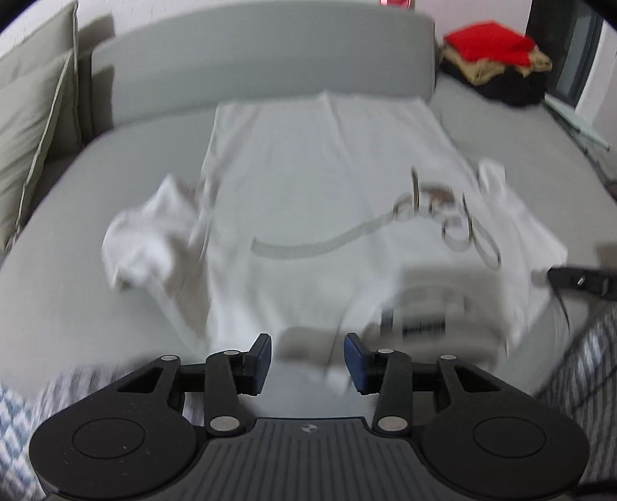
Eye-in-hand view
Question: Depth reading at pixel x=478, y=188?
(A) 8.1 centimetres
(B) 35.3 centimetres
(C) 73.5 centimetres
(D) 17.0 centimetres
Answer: (B)

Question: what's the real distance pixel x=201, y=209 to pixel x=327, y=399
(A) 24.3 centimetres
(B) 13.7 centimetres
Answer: (A)

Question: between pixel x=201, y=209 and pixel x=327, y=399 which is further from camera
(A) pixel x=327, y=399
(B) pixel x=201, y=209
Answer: (B)

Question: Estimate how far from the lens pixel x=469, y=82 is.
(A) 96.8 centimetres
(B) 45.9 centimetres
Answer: (B)

